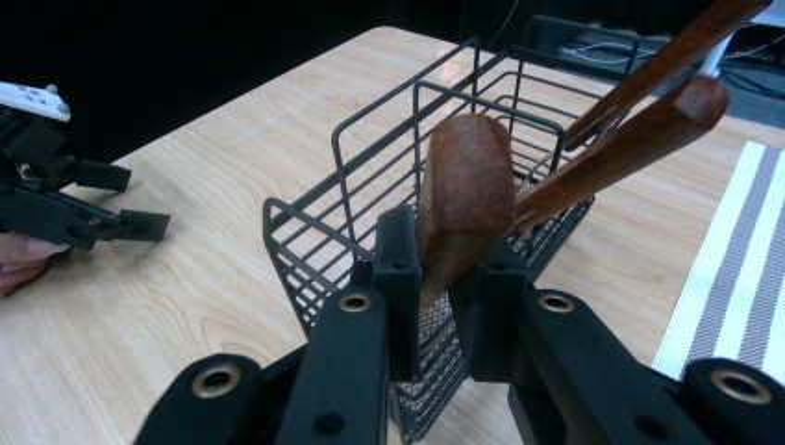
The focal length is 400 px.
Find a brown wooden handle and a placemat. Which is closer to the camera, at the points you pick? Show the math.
Brown wooden handle: pixel (680, 117), depth ≈ 8.6 cm
Placemat: pixel (726, 325), depth ≈ 25.3 cm
Depths: 8.6 < 25.3
Closer: brown wooden handle
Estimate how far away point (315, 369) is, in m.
0.056
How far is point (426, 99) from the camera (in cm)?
47.3
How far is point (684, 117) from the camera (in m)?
0.086
